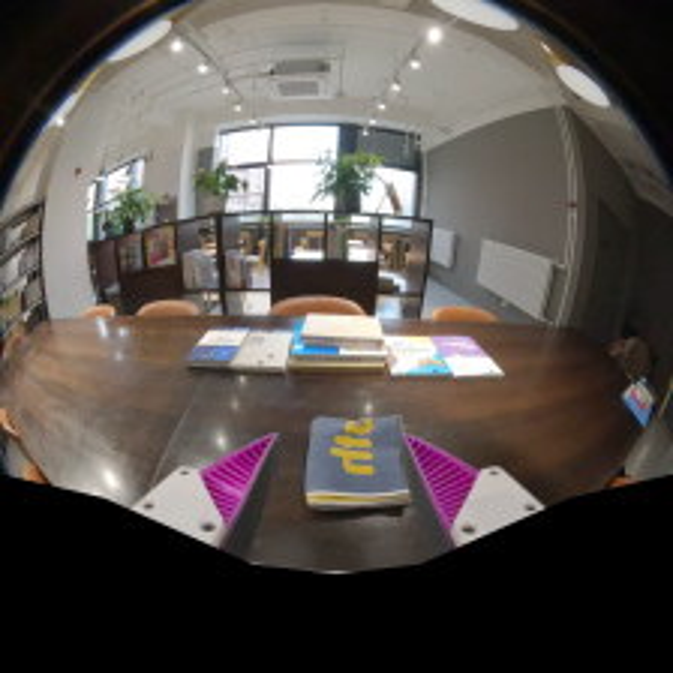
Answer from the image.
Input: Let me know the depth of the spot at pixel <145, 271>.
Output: Maybe 1.67 metres.
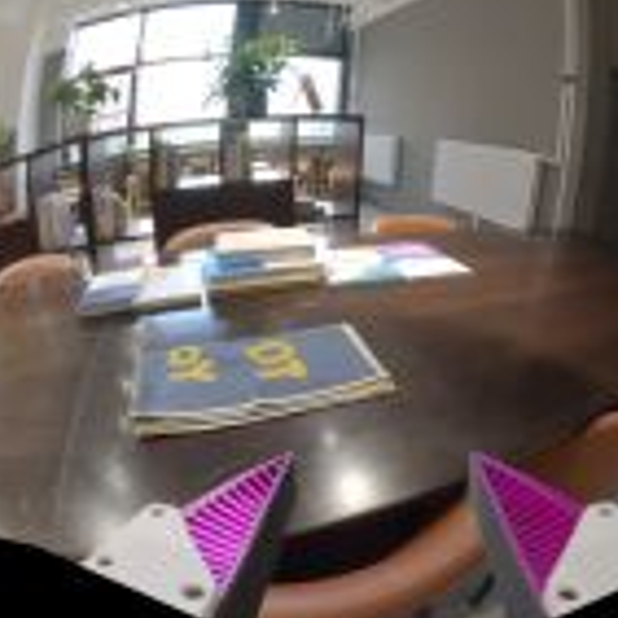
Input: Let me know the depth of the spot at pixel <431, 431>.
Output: Maybe 0.44 metres.
